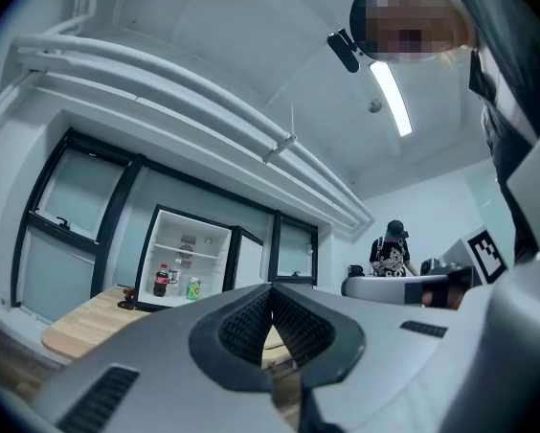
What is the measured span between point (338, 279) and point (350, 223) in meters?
1.185

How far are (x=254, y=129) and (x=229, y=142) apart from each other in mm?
257

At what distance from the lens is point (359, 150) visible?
242.7 centimetres

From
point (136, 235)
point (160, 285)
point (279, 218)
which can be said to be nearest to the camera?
point (160, 285)

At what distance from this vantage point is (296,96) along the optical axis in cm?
165.6

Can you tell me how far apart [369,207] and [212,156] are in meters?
2.970

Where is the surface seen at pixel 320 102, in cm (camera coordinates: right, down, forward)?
(74.6, -166.4, 169.9)

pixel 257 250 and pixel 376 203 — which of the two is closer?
pixel 257 250

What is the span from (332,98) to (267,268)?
2.506 meters

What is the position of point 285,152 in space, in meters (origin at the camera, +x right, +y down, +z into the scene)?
(0.160, -0.634, 1.355)

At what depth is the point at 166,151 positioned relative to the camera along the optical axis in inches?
38.12

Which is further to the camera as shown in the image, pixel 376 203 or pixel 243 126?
pixel 376 203

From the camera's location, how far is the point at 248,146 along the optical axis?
3.831 feet

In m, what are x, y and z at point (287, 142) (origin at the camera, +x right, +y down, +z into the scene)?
(0.143, -0.589, 1.059)

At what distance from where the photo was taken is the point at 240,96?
1.469 m

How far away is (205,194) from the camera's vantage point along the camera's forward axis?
1.422 m

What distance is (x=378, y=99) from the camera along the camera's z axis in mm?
1306

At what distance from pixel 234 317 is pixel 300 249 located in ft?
7.129

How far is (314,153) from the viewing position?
7.308 feet

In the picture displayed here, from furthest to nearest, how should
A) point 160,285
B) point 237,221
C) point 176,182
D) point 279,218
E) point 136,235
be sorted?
point 279,218 > point 237,221 > point 176,182 > point 136,235 > point 160,285

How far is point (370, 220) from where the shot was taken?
8.386ft

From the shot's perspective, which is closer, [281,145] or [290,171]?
[281,145]

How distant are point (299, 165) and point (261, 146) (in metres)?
0.459
